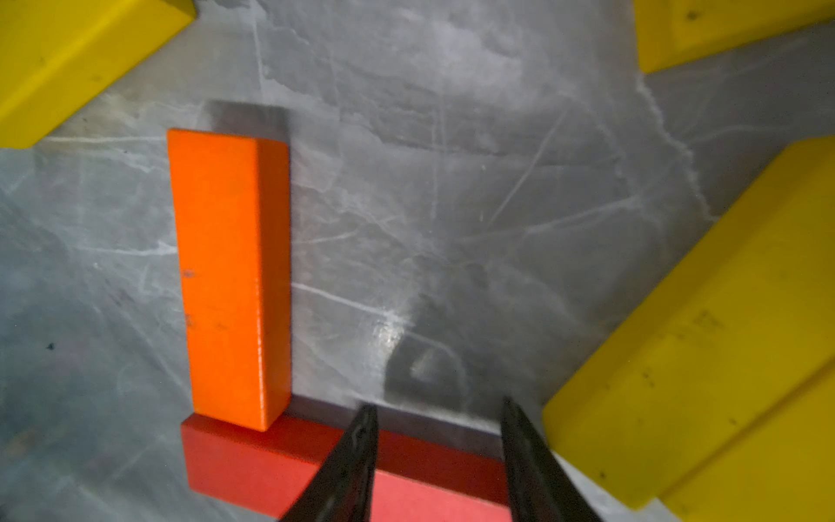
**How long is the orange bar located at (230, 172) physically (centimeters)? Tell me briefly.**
That's around 8.8 cm.

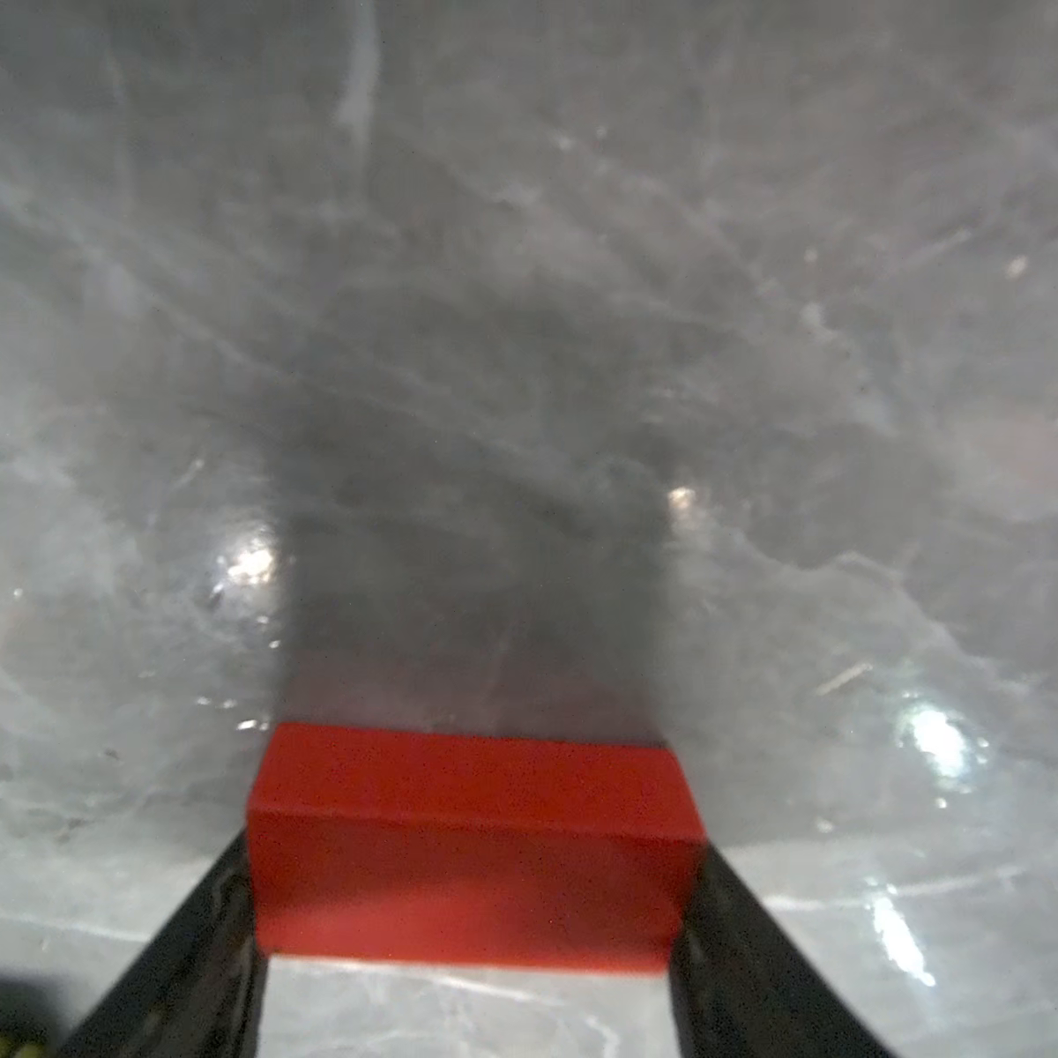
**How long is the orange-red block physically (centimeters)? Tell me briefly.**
That's around 6.0 cm.

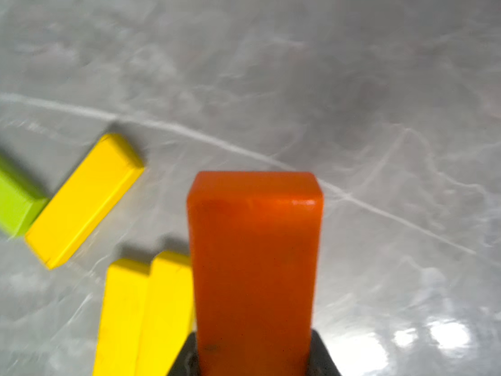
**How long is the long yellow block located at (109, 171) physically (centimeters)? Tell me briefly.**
That's around 9.7 cm.

